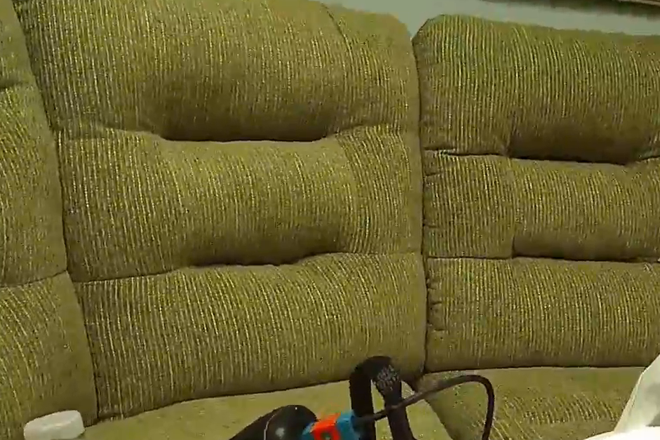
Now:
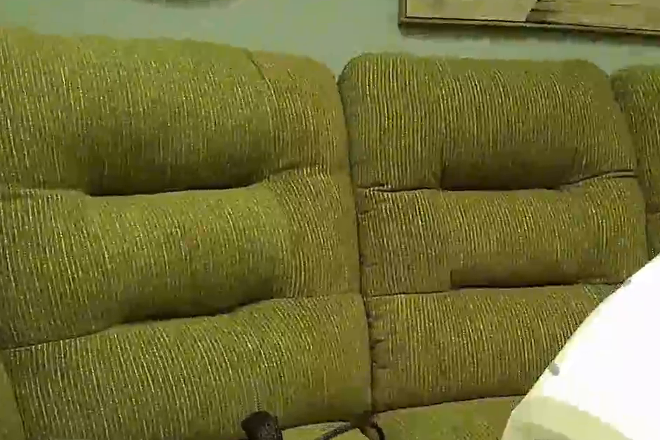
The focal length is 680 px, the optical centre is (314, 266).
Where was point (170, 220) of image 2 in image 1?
[242, 169]
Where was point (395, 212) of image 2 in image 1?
[461, 175]
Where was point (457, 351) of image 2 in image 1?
[513, 318]
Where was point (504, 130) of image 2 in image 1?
[578, 101]
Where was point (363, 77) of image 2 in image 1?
[440, 39]
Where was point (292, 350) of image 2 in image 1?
[352, 305]
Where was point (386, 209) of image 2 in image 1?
[452, 172]
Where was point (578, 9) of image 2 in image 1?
out of view
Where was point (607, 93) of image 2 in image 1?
out of view
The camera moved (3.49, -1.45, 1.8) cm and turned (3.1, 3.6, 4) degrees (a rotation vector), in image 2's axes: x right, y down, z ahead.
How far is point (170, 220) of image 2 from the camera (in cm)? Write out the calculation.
Match in image 1: (242, 169)
Lens distortion: small
Corrected for the turn = (242, 169) rotated by (-3.1, -3.6, -4) degrees = (194, 212)
Shift in x = 194 − 170 = 24 px
Pixels from centre = 194 − 314 = -120 px
Depth = (focal length × move right − pixels from centre × move ahead) / shift = (680 × 3.49 − (-120) × 1.8) / 24 = (2373.2 − (-216)) / 24 = 2589.2 / 24 = 107.9 cm
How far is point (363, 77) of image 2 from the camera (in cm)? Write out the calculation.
Match in image 1: (440, 39)
Lens distortion: small
Corrected for the turn = (440, 39) rotated by (-3.1, -3.6, -4) degrees = (380, 74)
Shift in x = 380 − 363 = 17 px
Pixels from centre = 380 − 314 = 66 px
Depth = (focal length × move right − pixels from centre × move ahead) / shift = (680 × 3.49 − 66 × 1.8) / 17 = (2373.2 − 118.8) / 17 = 2254.4 / 17 = 132.6 cm
